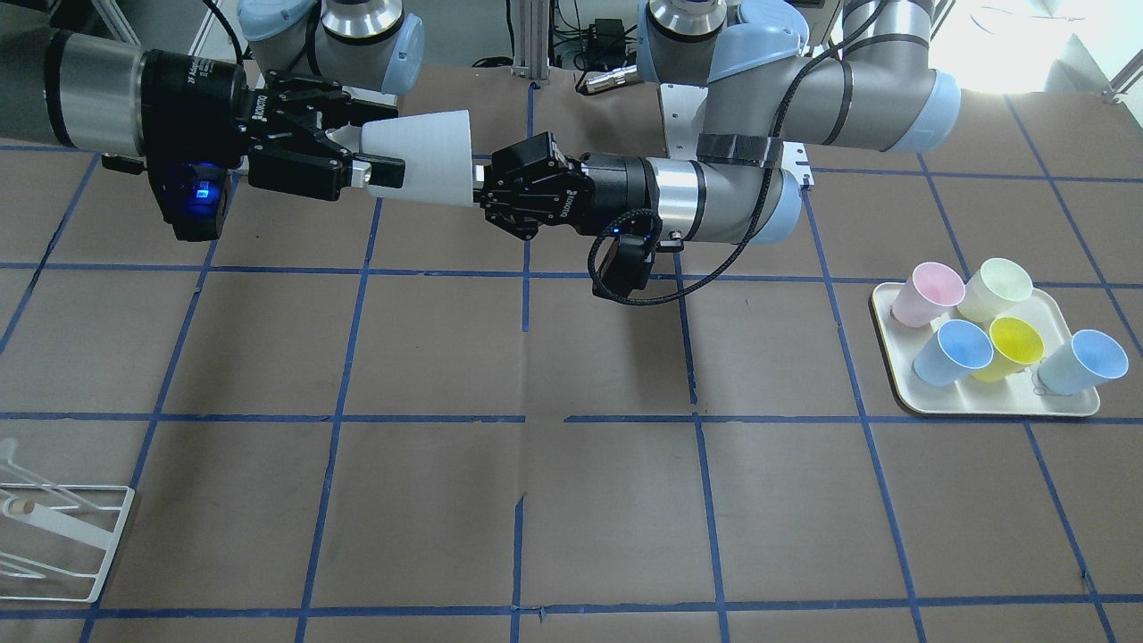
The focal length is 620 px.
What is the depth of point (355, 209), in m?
1.02
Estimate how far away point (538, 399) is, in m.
0.87
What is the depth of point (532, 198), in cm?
54.4
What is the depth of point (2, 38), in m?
0.38
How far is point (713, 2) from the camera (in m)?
0.88
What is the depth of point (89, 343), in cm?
87.4
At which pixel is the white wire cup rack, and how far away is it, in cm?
(57, 541), 74.4 cm
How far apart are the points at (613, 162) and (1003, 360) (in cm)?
65.3
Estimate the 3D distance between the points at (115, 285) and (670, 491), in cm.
86.3
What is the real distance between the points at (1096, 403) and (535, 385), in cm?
81.1
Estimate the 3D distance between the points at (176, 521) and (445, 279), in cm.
46.8
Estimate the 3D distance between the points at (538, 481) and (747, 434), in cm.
29.4
